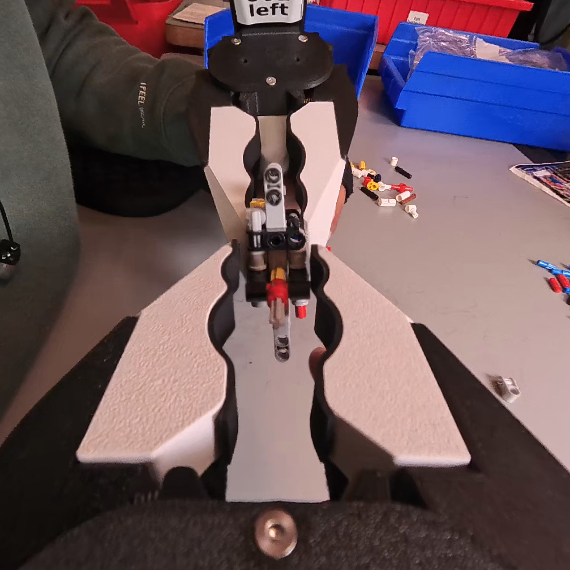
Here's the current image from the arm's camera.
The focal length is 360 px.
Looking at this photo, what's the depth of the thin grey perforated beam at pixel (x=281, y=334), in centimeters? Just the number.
14.0

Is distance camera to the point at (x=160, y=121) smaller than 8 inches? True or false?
false

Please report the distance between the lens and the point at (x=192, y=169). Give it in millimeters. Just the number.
355

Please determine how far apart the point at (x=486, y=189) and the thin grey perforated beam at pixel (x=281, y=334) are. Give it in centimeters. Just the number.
40.5

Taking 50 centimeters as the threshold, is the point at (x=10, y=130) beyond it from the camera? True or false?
false

